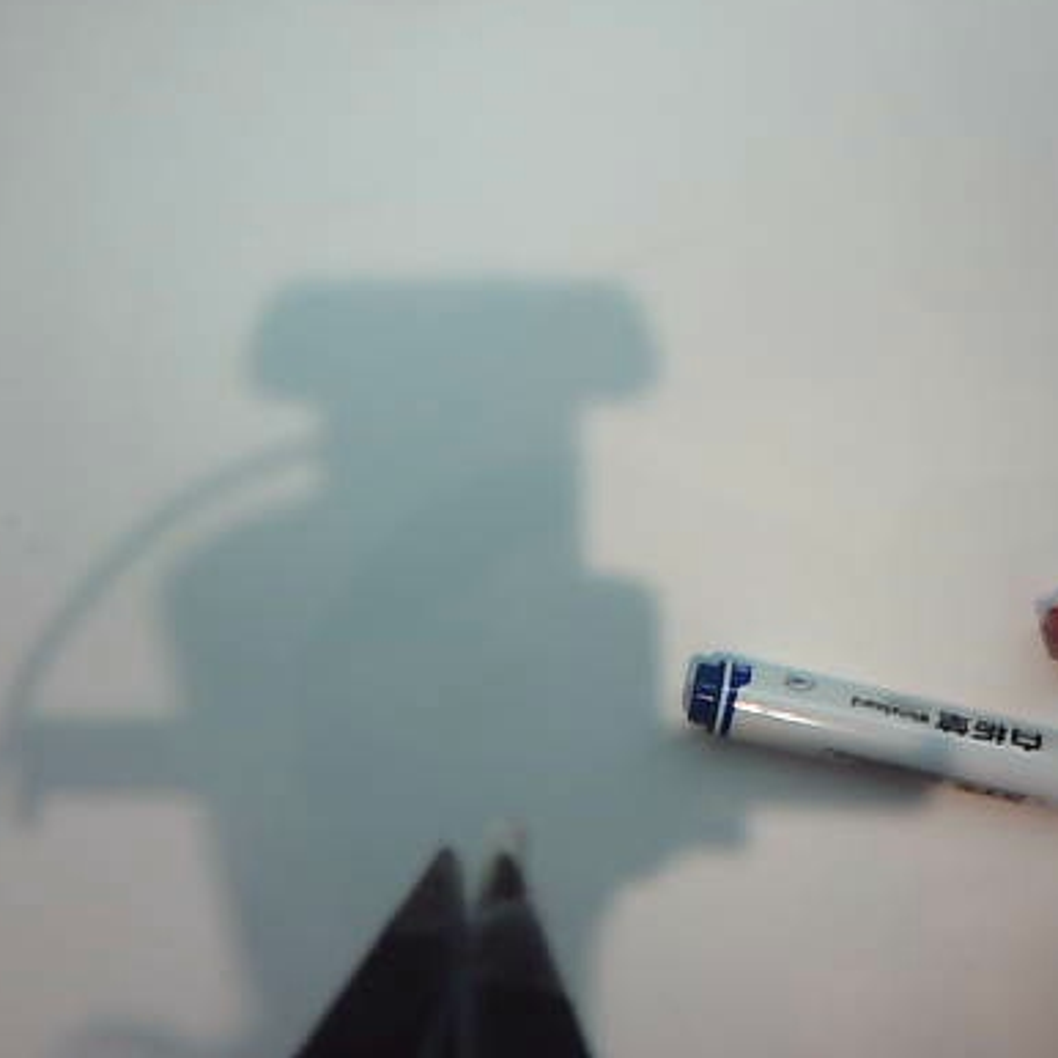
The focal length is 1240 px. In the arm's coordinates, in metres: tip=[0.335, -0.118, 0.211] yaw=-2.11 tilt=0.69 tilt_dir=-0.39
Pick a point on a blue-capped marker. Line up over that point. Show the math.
Blue-capped marker: pixel (744, 700)
Spot straight below the gripper: (641, 721)
Error right in the image: about 0.021 m
Error up in the image: about 0.006 m
Image right, in the arm's axes = (cos(yaw), sin(yaw)) = (cos(-2.11), sin(-2.11)) = (-0.513, -0.858)
Image up, in the arm's axes = (-sin(yaw), cos(yaw)) = (0.858, -0.513)
Move = error right * image right + error up * image up = 0.021 * (-0.513, -0.858) + 0.006 * (0.858, -0.513) = (-0.006, -0.021) m
Goal = tip + move = (0.335, -0.118) + (-0.006, -0.021) = (0.329, -0.139) m
Length of the move = sqrt((-0.006)^2 + (-0.021)^2) = 0.022 m
Lined up to begin with (within 0.02 m)? 0.022 >= 0.02, so no
